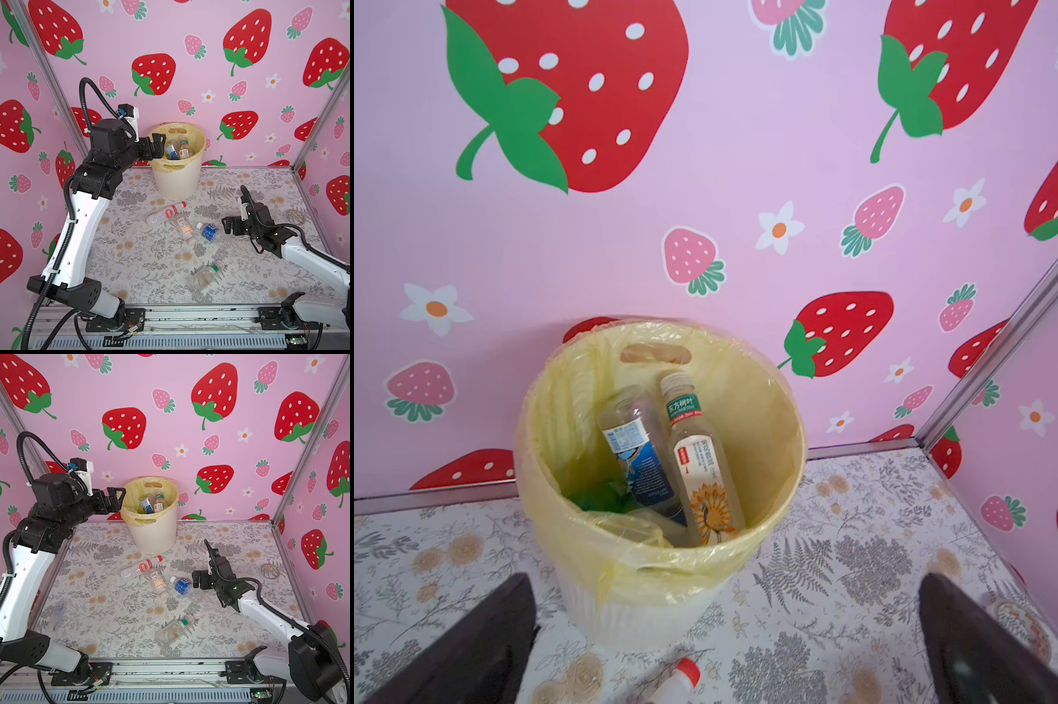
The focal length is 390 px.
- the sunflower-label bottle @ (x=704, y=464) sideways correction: Left 0.025 m.
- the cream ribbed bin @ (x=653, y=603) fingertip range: 0.258 m.
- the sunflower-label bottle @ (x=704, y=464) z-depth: 0.444 m.
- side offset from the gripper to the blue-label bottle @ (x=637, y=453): Left 0.104 m.
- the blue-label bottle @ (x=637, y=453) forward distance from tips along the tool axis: 0.311 m.
